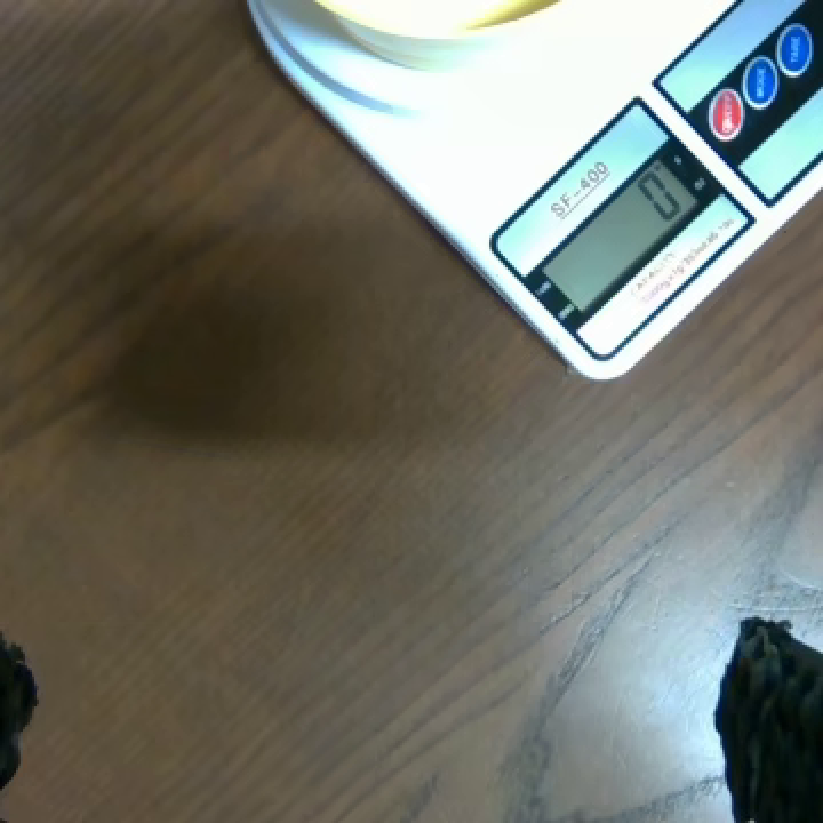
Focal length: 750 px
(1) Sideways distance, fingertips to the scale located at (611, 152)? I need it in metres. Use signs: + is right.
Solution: 0.074
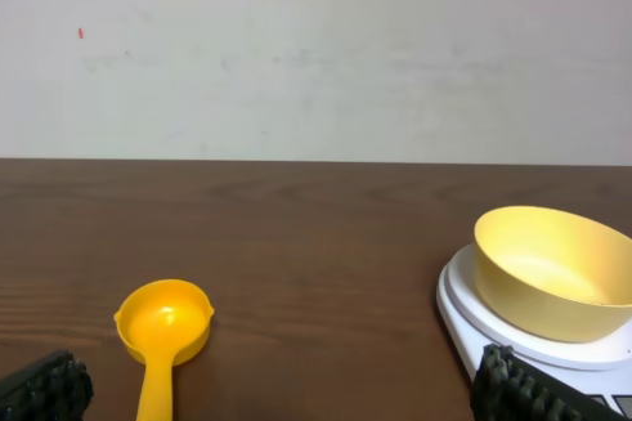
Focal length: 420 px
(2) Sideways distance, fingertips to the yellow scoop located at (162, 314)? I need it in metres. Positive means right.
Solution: -0.092
